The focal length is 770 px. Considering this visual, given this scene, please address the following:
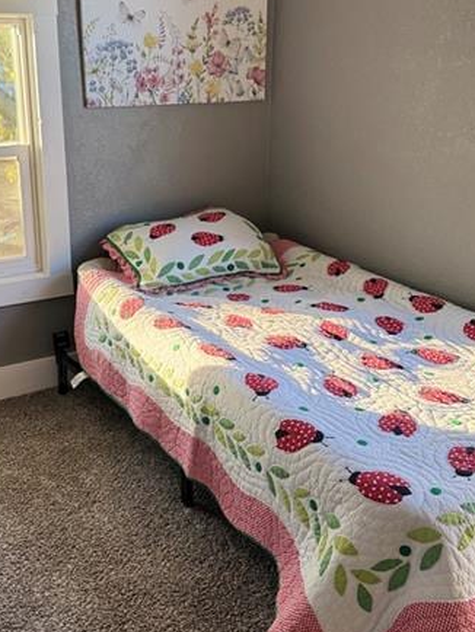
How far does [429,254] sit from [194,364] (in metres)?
1.02

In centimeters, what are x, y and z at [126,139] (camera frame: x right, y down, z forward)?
(-43, -69, 297)

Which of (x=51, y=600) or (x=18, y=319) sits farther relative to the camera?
(x=18, y=319)

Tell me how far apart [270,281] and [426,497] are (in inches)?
56.0

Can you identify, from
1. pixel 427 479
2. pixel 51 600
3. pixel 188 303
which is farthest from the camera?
pixel 188 303

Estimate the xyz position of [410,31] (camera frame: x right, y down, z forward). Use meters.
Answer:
(0.59, -0.98, 2.60)

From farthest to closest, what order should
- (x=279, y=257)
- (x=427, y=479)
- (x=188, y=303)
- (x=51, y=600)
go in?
1. (x=279, y=257)
2. (x=188, y=303)
3. (x=51, y=600)
4. (x=427, y=479)

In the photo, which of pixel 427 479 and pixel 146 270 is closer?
pixel 427 479

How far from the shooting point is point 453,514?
1.59m

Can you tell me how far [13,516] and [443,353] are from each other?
137 cm

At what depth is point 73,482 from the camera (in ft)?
8.11

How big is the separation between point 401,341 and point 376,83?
1.00 m

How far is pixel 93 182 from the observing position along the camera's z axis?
2.95 metres

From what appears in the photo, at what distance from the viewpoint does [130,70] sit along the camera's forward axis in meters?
2.87

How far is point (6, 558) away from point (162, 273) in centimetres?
110

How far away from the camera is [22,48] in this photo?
8.77 feet

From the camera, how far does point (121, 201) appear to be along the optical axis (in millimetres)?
3040

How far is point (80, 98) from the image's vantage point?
281cm

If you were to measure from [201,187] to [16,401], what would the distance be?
3.75 feet

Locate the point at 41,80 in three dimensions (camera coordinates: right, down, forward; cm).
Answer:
(-69, -83, 269)

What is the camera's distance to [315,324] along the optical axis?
2508 mm

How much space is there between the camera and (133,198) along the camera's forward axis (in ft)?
10.0

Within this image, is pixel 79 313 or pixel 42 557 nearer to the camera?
pixel 42 557
